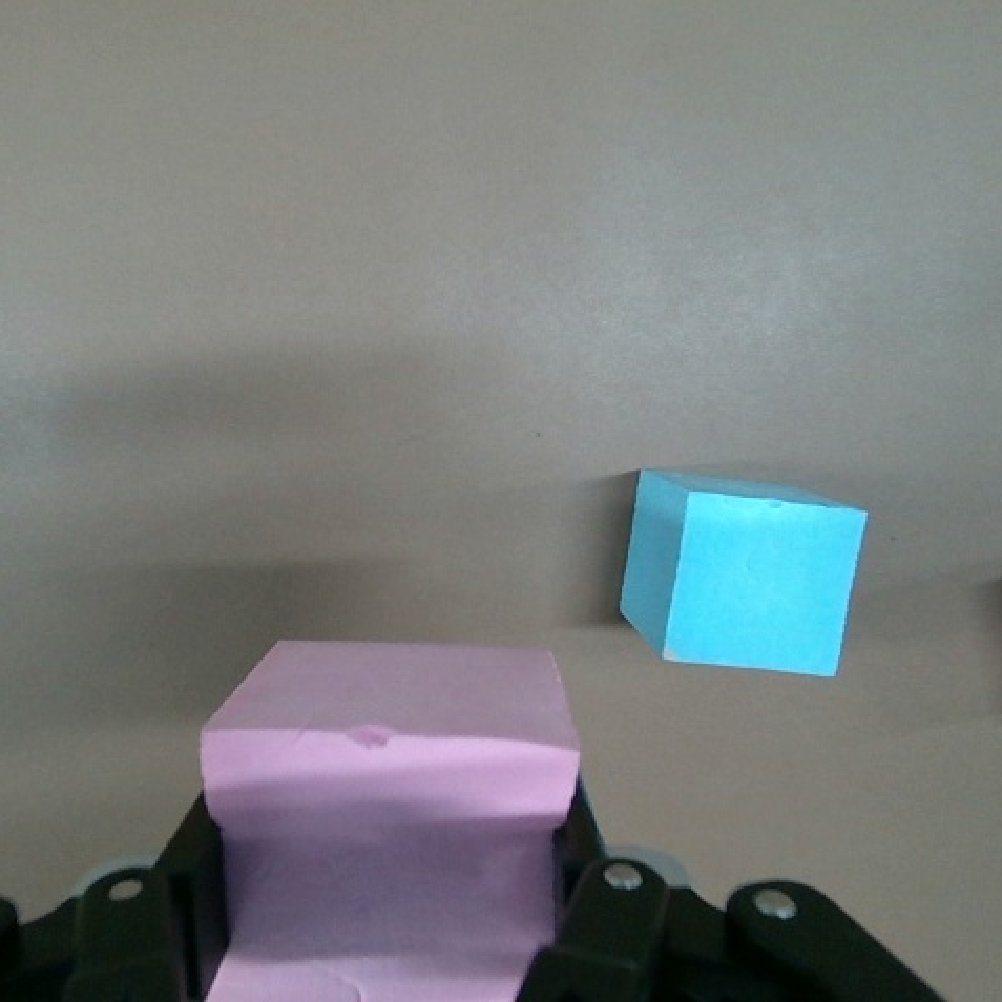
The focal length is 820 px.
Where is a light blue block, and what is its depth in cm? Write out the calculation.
Pixel: (742, 570)
Endpoints: (629, 559), (849, 590)
Size in pixels = sqrt((849 - 629)^2 + (590 - 559)^2) = 222 px
Real size ≈ 7.8 cm
Distance from the camera = focal length * real size / size in pixels = 820 * 7.8 / 222 = 28.8 cm
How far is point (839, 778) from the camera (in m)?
0.345
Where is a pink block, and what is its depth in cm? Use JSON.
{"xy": [391, 782], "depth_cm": 12.5}
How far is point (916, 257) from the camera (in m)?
0.312
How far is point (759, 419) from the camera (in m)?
0.321
